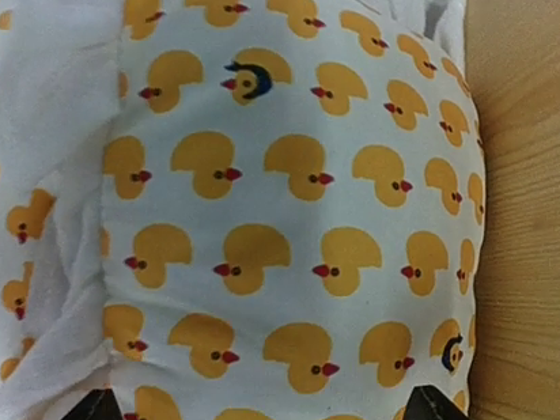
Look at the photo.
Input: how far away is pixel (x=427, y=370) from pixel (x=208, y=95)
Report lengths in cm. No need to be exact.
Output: 10
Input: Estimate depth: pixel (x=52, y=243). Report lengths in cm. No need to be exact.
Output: 12
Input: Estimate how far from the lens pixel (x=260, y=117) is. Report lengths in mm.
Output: 126
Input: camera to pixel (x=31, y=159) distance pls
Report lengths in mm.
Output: 115
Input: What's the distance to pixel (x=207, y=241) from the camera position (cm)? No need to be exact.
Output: 12
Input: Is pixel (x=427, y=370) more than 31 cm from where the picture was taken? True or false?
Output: False.
